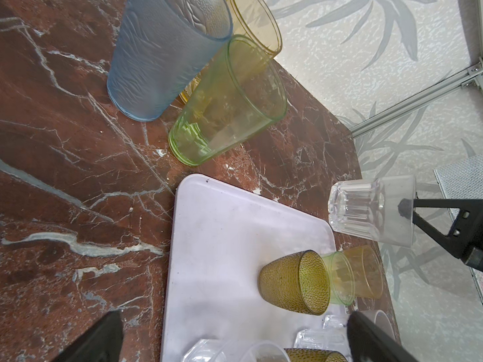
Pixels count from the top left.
[request] How far is it from the fingertips to the tray at x=234, y=229?
[reply] 22.9 cm
[request] wrist view, fingers at the tall blue-grey tumbler at x=172, y=33, up or down?
[reply] Up
[request] How much reach is still needed along the approach axis to get level with the tall blue-grey tumbler at x=172, y=33?
[reply] 14.4 cm
[request] How far do I need to slide sideways to line up with the tall blue-grey tumbler at x=172, y=33?
[reply] Left by 4.9 cm
